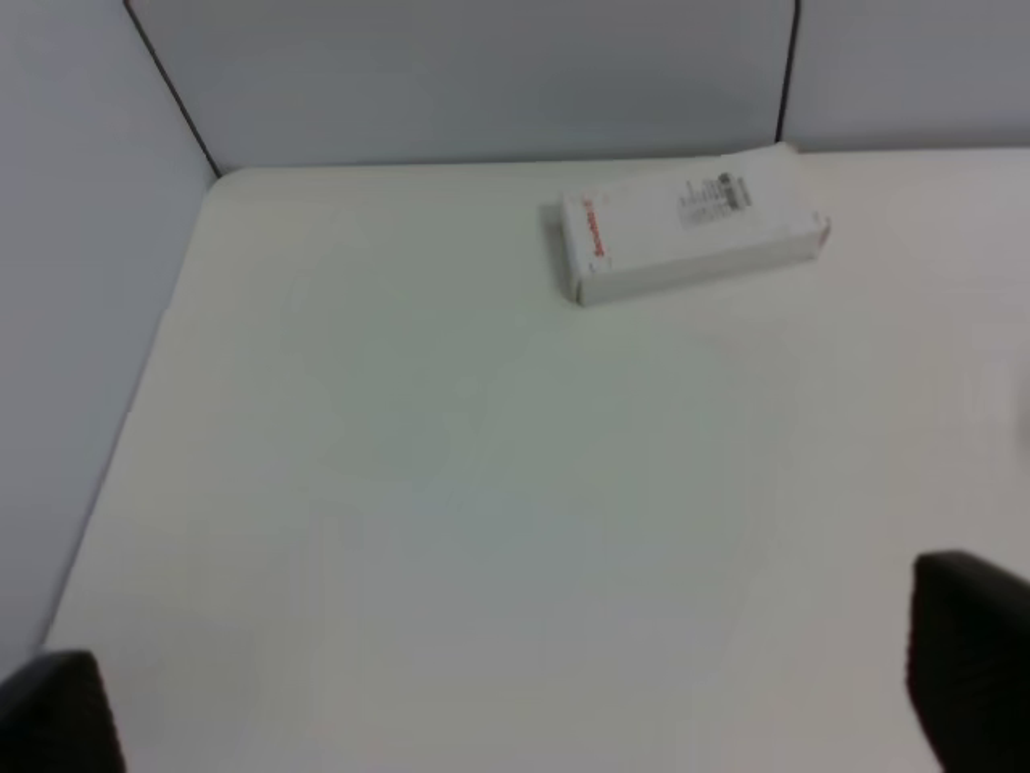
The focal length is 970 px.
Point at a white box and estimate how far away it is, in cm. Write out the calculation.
Location: (692, 226)
Edge pixels: (566, 250), (805, 199)
Size in pixels = √((805 − 566)² + (250 − 199)²) = 244 px
Real size ≈ 14.9 cm
Depth = focal length × real size / size in pixels = 970 × 14.9 / 244 = 59.2 cm
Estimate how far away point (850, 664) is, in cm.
47.6
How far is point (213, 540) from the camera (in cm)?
54.9
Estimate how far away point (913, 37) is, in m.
0.587
